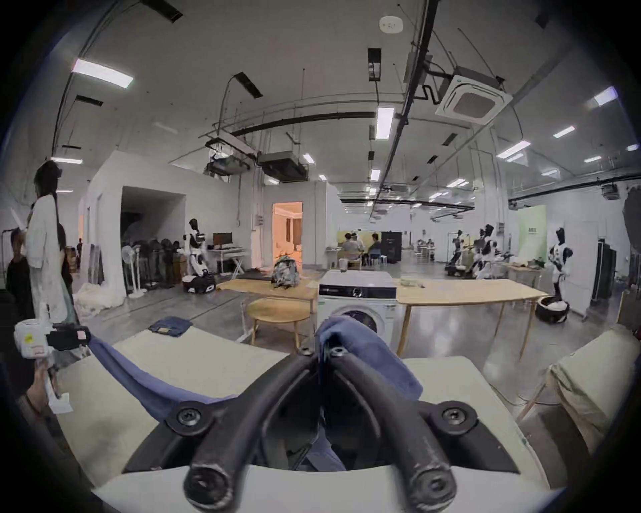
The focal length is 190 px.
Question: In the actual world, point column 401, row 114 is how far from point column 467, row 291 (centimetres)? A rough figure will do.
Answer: 350 cm

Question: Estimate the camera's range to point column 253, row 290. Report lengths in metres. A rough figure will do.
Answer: 1.59 m

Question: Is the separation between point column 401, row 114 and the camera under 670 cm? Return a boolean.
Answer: True

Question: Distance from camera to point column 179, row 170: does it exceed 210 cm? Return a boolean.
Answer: True

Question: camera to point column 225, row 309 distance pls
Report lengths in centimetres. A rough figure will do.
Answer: 284 cm

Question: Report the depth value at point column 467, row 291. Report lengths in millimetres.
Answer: 1403 mm

